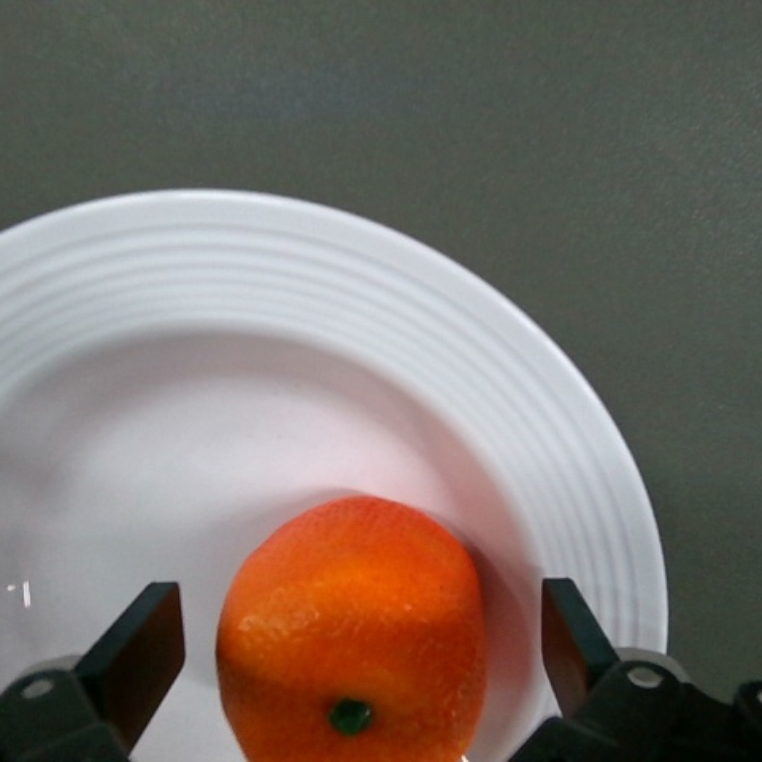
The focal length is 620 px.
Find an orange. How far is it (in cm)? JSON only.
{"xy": [353, 627], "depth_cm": 13.1}
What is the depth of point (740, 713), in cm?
9.6
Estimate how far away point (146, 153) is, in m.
0.161
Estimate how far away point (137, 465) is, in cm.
16.8
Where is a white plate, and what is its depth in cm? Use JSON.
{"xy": [289, 286], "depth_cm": 14.5}
